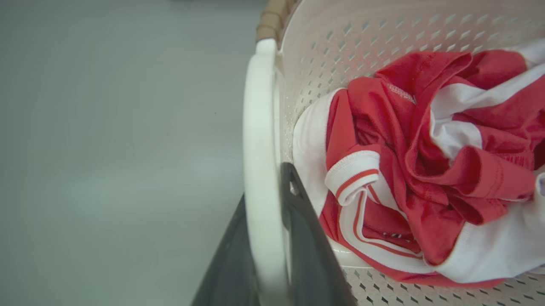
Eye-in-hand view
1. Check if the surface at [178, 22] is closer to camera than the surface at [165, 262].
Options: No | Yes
No
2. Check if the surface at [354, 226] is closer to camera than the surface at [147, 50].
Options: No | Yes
Yes
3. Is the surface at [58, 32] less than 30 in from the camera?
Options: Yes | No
Yes
